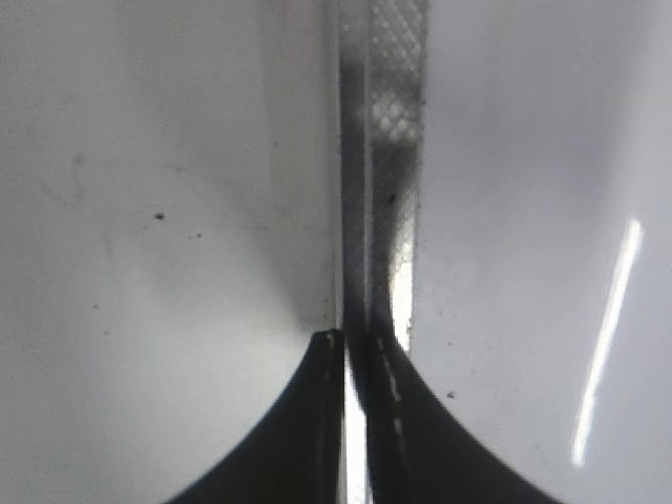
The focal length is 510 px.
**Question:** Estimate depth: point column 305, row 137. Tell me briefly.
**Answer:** Somewhere near 0.102 m.

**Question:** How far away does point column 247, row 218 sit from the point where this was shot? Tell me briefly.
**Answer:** 0.109 m from the camera.

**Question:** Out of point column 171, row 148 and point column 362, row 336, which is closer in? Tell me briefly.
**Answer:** Point column 171, row 148.

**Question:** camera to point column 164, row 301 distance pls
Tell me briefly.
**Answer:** 0.116 m from the camera.

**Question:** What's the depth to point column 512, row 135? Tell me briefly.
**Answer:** Somewhere near 0.103 m.

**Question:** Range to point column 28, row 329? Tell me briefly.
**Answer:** Estimated at 0.115 m.

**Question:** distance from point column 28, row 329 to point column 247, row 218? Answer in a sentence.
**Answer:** They're about 0.055 m apart.

